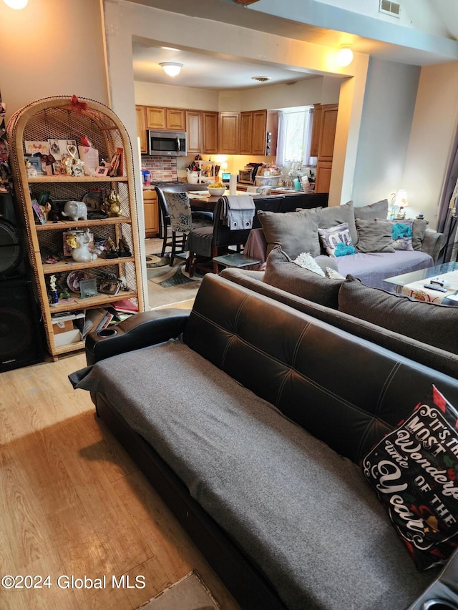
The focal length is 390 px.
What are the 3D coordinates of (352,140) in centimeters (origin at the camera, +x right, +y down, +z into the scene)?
(144, -192, 456)

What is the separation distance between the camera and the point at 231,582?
4.05 feet

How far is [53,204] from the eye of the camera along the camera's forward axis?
2768 mm

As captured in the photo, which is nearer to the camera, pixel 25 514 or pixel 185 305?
pixel 25 514

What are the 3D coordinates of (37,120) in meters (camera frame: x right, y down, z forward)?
(-1.28, -1.24, 2.63)

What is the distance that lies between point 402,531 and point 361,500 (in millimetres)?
142

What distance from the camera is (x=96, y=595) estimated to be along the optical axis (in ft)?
4.44

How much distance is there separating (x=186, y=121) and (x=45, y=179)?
5.53 m

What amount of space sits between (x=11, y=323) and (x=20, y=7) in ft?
6.27

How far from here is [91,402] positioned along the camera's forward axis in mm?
2396

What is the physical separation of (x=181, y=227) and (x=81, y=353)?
2.24 metres

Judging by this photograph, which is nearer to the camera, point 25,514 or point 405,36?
point 25,514

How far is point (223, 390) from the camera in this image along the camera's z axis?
69.0 inches

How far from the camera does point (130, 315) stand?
3223 mm

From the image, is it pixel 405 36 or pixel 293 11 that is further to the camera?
pixel 405 36

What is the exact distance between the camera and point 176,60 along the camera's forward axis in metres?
5.02

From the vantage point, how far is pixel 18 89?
2516mm

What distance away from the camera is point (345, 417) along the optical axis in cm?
136

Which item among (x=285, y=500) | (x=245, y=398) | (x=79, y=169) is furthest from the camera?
(x=79, y=169)

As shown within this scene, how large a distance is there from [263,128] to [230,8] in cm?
459

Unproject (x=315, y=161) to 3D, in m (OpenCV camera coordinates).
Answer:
(1.51, -2.48, 6.79)

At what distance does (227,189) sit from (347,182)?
2.65 metres

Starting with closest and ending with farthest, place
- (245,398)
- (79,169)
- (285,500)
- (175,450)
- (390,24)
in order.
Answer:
1. (285,500)
2. (175,450)
3. (245,398)
4. (79,169)
5. (390,24)
